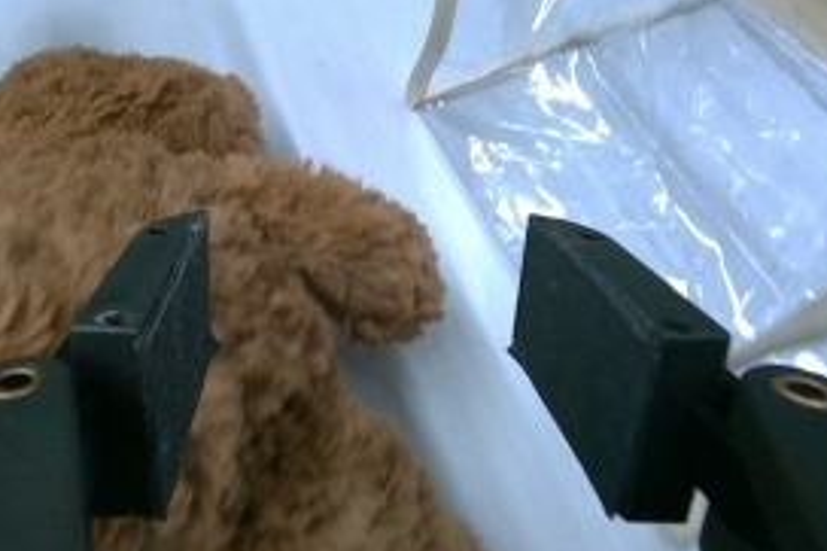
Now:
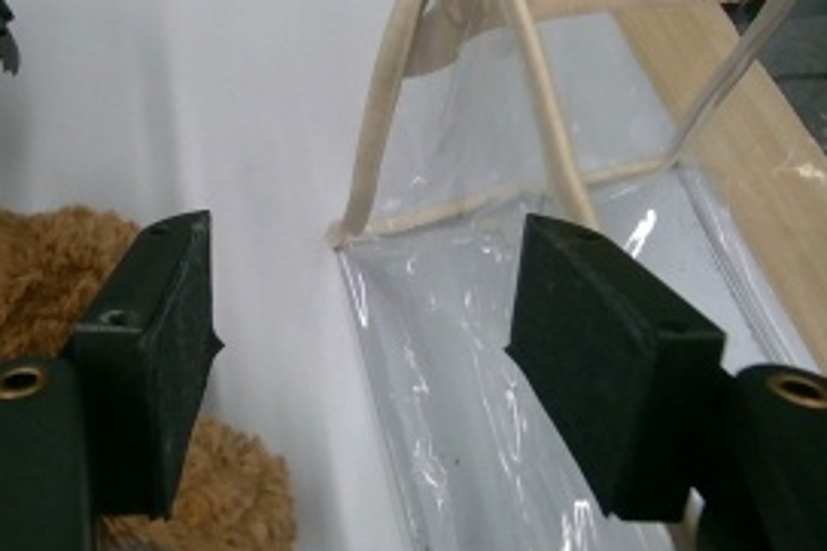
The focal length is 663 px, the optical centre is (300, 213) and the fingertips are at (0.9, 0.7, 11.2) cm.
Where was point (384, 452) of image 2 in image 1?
[505, 269]
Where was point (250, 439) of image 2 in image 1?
[386, 200]
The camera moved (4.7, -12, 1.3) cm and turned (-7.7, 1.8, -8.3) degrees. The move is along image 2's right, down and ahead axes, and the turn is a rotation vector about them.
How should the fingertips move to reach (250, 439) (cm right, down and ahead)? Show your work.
In image 1: (386, 200)
Lens distortion: small
With the camera's turn undone = (386, 200) rotated by (7.7, -1.8, 8.3) degrees = (373, 122)
Parallax in y = 122 - 439 = -317 px
Pixels from centre = 122 - 213 = -91 px
Depth = (focal length * move down - pixels from centre * move ahead) / parallax = (663 * (-12) - (-91) * 1.3) / (-317) = (-7956 - (-118.3)) / (-317) = -7837.7 / (-317) = 24.7 cm
Right of the camera = (x - centre x) * depth / focal length = (250 - 300) * 24.7 / 663 = -1.9 cm
Down from the camera = (y - centre y) * depth / focal length = (439 - 213) * 24.7 / 663 = 8.4 cm
From the fingertips = (right, down, depth) - fingertips = (-1.9, 8.4, 24.7) - (0.9, 0.7, 11.2) = (-2.8, 7.7, 13.5) cm
Between the fingers? no
